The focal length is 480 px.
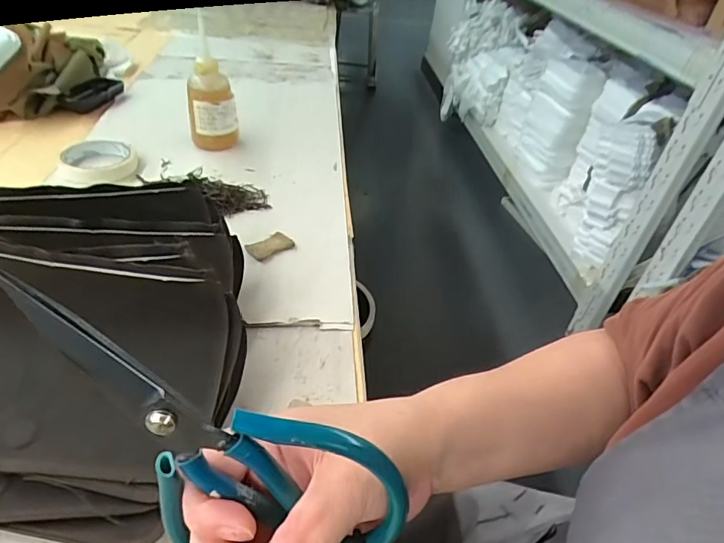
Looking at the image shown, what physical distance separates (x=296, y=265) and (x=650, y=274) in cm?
121.2

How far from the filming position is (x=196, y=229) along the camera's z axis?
41.7 cm

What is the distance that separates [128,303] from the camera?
1.043ft

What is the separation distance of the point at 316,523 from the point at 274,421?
46mm

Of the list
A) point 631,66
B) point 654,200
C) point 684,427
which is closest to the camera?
point 684,427

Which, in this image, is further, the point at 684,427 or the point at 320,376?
the point at 320,376

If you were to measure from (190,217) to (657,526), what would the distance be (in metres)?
0.38

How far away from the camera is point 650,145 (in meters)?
1.39

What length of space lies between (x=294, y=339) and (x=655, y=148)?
139.1 cm

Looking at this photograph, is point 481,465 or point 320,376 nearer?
point 481,465

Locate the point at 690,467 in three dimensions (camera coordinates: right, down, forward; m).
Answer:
(0.132, 0.079, 0.194)

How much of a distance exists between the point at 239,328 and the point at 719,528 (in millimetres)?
283

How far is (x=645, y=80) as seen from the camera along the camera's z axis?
1.97 metres

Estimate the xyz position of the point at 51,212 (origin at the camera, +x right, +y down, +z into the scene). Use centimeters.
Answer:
(-24.8, -4.7, 38.6)

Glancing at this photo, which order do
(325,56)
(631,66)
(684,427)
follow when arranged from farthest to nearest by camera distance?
(631,66) → (325,56) → (684,427)

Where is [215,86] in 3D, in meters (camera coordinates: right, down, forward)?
(-0.192, -0.243, 0.634)

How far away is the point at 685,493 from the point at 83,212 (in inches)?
16.84

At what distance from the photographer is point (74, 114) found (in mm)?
750

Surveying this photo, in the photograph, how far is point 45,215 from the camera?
0.39 m

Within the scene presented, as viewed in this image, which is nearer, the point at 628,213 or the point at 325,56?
the point at 325,56

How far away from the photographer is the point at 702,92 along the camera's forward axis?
3.816 feet

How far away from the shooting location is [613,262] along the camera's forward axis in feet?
4.85

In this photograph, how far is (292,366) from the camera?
16.01 inches
